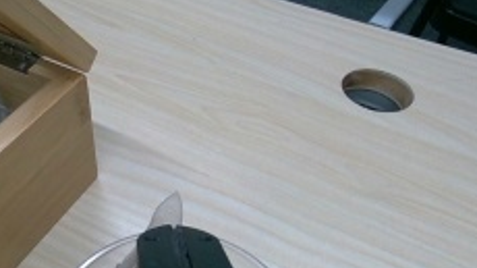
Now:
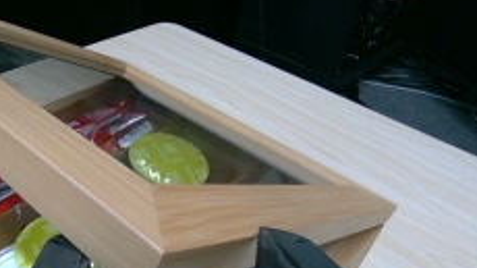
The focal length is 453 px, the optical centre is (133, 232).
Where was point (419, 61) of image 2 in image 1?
out of view
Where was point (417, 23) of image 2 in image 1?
out of view
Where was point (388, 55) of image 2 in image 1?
out of view
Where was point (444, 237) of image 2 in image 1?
[222, 86]
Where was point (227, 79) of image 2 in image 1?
out of view
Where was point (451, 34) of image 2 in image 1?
out of view
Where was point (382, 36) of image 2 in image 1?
out of view
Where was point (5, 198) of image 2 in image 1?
out of view
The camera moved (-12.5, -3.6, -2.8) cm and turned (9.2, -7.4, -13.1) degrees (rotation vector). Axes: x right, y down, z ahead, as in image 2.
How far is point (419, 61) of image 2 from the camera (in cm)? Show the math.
Match in image 1: out of view, so can't triangulate
Depth ≈ 201.6 cm
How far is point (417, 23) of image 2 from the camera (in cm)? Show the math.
Match in image 1: out of view, so can't triangulate
Depth ≈ 178.4 cm
